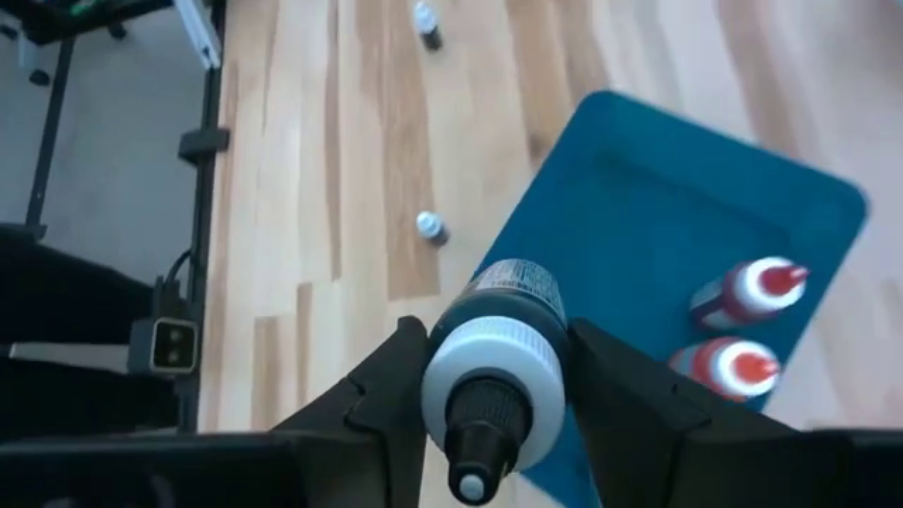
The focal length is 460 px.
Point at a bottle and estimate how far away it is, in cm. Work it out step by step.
Pixel: (759, 288)
Edges: (741, 264), (757, 321)
Apparent size = √((757 - 741)² + (321 - 264)²) = 59 px
Actual size ≈ 3.3 cm
Depth = focal length · actual size / apparent size = 460 · 3.3 / 59 = 25.7 cm
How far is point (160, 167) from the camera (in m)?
1.61
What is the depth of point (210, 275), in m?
0.44
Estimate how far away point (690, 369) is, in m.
0.27
